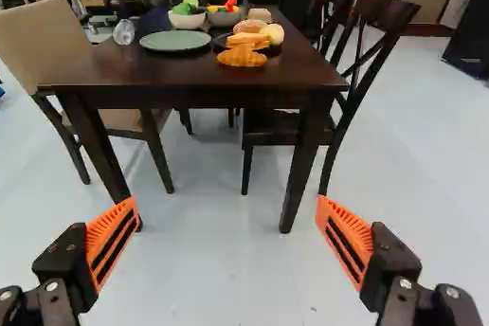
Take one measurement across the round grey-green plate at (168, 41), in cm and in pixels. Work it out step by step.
Real span: about 24.1 cm
Opposite edges: (139, 41), (209, 41)
Apparent span = 209 - 139 = 70 px
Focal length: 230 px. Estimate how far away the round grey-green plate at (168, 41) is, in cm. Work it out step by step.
Distance from the camera = focal length * real span / apparent span = 230 * 24.1 / 70 = 79.2 cm
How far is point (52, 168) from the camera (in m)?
1.32
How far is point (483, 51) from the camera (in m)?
2.25
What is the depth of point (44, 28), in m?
0.87
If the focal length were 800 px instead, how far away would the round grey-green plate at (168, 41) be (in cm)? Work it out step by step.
Distance from the camera = focal length * real span / apparent span = 800 * 24.1 / 70 = 275.4 cm
